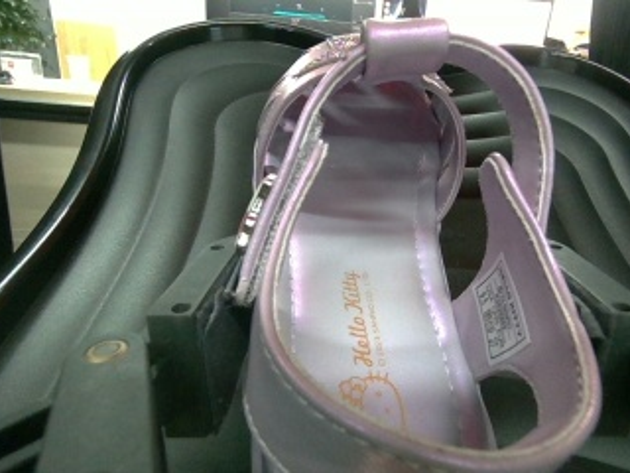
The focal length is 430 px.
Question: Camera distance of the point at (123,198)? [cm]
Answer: 16.0 centimetres or so.

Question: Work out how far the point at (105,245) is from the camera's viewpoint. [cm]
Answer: Estimated at 14.6 centimetres.

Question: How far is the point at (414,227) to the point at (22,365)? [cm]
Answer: About 11.7 centimetres apart.

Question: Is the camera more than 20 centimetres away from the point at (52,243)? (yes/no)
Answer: no

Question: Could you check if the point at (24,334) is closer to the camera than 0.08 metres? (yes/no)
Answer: no

